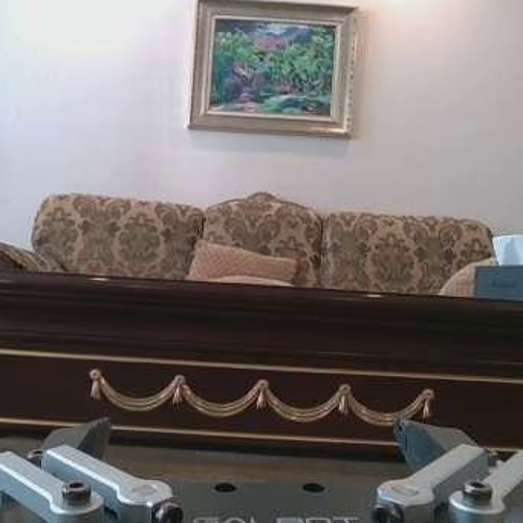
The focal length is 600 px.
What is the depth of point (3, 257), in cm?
204.5
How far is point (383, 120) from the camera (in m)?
2.983
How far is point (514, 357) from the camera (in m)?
0.793
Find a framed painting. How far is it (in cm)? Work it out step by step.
Position in the image: (274, 63)
Opposite edges: (195, 62), (354, 72)
Size in pixels = √((354 - 195)² + (72 - 62)²) = 159 px
Physical size ≈ 79.4 cm
Distance = focal length · physical size / size in pixels = 600 · 79.4 / 159 = 299.6 cm
